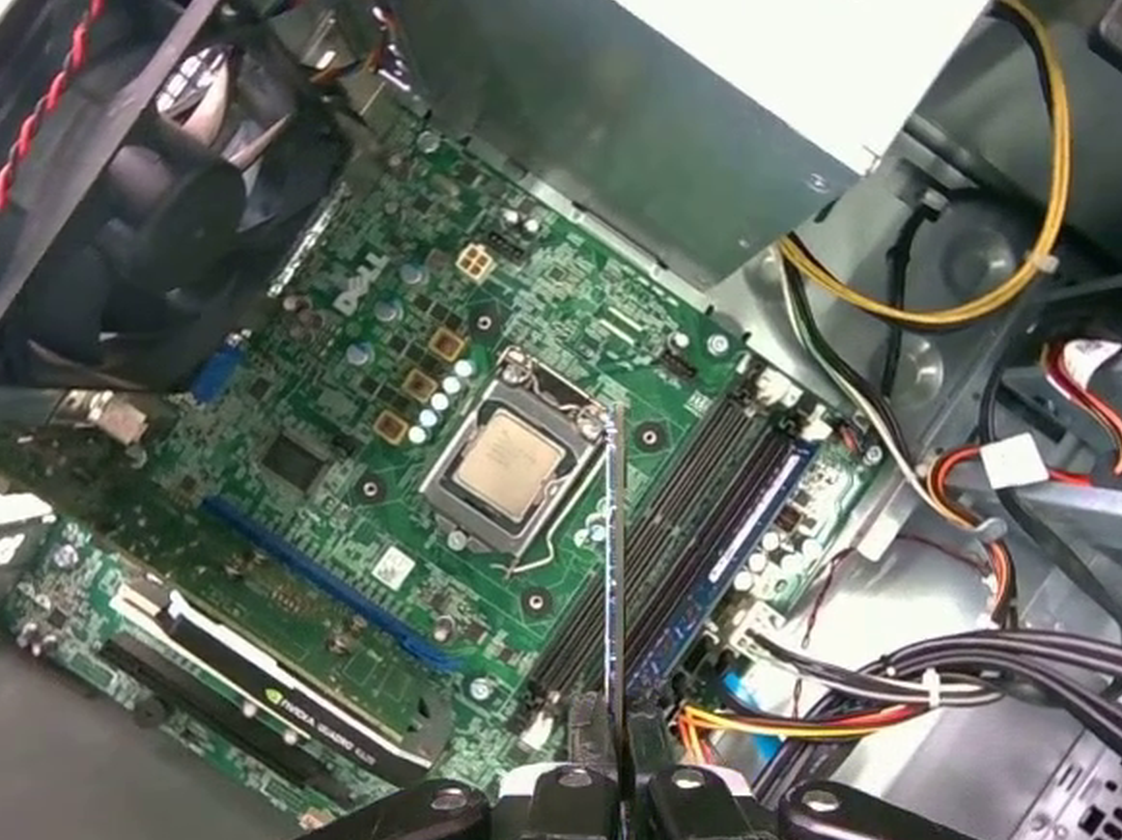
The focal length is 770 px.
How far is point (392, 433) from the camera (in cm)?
28.0
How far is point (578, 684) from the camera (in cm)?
28.6
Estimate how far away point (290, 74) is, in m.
0.188
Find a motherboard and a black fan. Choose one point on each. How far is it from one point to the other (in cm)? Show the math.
Motherboard: at (333, 572), depth: about 28.7 cm
Black fan: at (188, 155), depth: about 17.5 cm
Gap across the image: about 11.7 cm
Depth gap = 28.7 - 17.5 = 11.2 cm
Straight-line distance = sqrt(gap across the image^2 + depth gap^2) = sqrt(11.7^2 + 11.2^2) = 16.2 cm
